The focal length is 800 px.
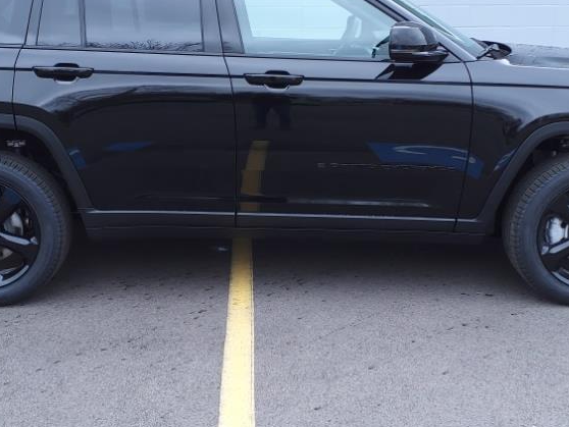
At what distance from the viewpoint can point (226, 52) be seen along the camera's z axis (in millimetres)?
4042

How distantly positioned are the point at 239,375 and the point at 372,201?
47.7 inches

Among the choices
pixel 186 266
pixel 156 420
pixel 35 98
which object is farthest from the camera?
pixel 186 266

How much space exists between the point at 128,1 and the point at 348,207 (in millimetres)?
1563

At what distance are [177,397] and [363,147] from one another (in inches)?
61.8

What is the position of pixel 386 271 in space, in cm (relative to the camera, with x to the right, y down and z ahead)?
(60, 34, 479)

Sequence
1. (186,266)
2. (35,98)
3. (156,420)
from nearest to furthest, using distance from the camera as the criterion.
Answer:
(156,420) → (35,98) → (186,266)

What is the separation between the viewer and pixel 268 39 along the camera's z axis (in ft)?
13.7

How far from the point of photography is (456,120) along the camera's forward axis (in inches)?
158

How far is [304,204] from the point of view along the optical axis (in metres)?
4.16

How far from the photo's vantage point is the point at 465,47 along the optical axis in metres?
4.22

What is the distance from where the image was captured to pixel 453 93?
4003 mm

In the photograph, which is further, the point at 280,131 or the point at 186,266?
the point at 186,266

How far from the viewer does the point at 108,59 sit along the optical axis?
157 inches

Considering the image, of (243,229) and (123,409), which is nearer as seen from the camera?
(123,409)

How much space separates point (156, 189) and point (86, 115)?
52cm

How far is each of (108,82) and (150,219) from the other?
29.6 inches

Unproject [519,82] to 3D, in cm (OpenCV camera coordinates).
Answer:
(117, -66, 401)

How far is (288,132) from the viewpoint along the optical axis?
13.2ft

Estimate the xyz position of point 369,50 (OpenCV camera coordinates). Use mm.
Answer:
(439, -844, 4118)

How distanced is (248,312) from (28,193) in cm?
128

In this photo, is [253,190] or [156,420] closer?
[156,420]

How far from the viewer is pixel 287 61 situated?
13.2 feet
